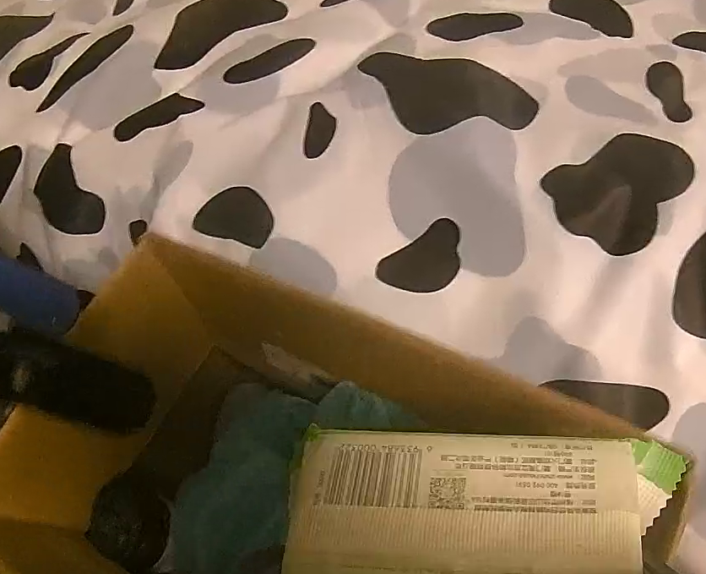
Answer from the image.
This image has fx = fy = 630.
Prompt: For this image, is point x=588, y=525 less than 0.07 m away from the camera?
Response: no

Prompt: Tell me which of point x=318, y=221 and point x=703, y=359 is more distant from the lens.
Response: Point x=318, y=221, I'd say.

Prompt: dist point x=137, y=221 to point x=588, y=525? Report lengths in m.
Response: Around 0.324 m.

Prompt: how about point x=137, y=221, is it farther than 0.2 m from the camera
Response: yes

Prompt: I'd like to know the distance between point x=703, y=359 and point x=317, y=183. Report lengths in m.
Response: About 0.202 m, straight-line.

Prompt: How far is point x=317, y=183 from me, looking through this camera? Report lengths in m.
Response: It's about 0.318 m away.

